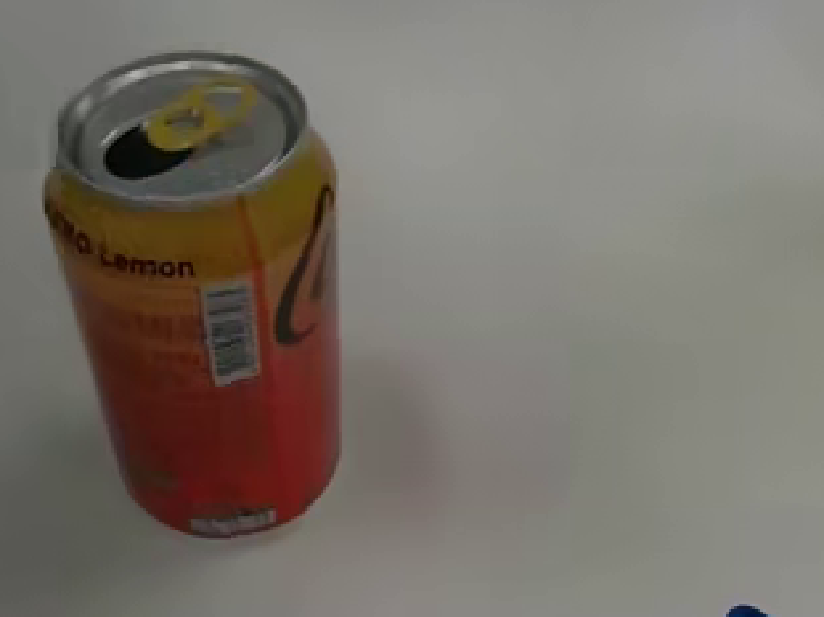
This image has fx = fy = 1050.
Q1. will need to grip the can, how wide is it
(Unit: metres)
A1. 0.060 metres.

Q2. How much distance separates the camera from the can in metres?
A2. 0.212 metres.

